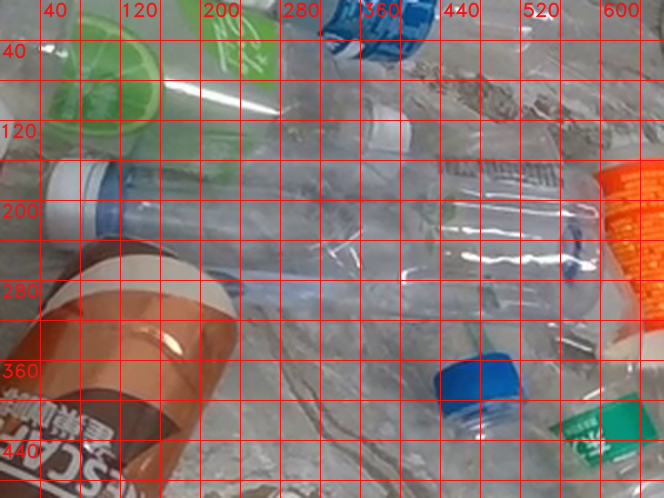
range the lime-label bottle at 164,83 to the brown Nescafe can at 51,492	141 millimeters.
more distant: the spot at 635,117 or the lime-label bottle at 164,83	The spot at 635,117.
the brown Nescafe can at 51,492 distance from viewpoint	221 millimeters.
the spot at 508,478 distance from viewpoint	313 millimeters.
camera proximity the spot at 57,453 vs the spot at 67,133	The spot at 57,453.
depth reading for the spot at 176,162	307 millimeters.
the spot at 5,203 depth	311 millimeters.
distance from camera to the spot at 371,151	341 millimeters.
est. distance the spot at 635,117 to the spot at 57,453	388 millimeters.
